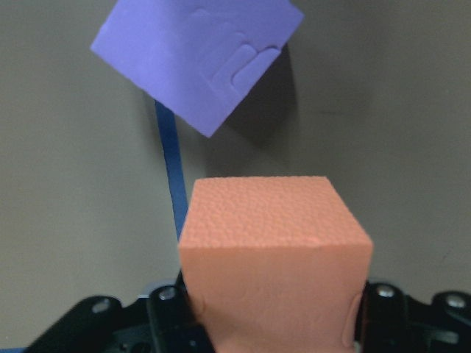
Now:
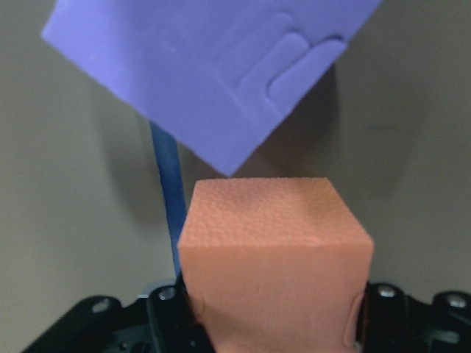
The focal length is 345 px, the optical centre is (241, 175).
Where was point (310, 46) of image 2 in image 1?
[257, 53]
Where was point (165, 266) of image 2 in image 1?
[167, 225]
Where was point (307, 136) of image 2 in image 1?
[274, 121]
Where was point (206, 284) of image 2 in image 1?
moved
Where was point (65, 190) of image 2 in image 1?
[92, 164]
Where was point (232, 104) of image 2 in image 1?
[209, 90]
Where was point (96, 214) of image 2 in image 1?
[115, 183]
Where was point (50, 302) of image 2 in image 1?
[77, 255]
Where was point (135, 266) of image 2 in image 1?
[144, 225]
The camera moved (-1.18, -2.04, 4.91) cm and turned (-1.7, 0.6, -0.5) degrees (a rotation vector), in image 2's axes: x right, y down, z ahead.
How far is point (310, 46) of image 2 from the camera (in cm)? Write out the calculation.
Match in image 1: (257, 53)
Lens distortion: small
Without the rotation = (257, 53) rotated by (1.7, -0.6, 0.5) degrees = (255, 42)
Shift in x = 255 − 310 = -55 px
Pixels from centre = 255 − 241 = 14 px
Depth = (focal length × move right − pixels from centre × move ahead) ÷ shift = (345 × (-1.18) − 14 × 4.91) ÷ (-55) = (-407.1 − 68.74) ÷ (-55) = -475.84 ÷ (-55) = 8.7 cm
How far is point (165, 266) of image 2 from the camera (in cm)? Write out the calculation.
Match in image 1: (167, 225)
Lens distortion: small
Without the rotation = (167, 225) rotated by (1.7, -0.6, 0.5) degrees = (163, 214)
Shift in y = 214 − 266 = -52 px
Pixels from centre = 214 − 175 = 39 px
Depth = (focal length × move down − pixels from centre × move ahead) ÷ shift = (345 × (-2.04) − 39 × 4.91) ÷ (-52) = (-703.8 − 191.49) ÷ (-52) = -895.29 ÷ (-52) = 17.2 cm
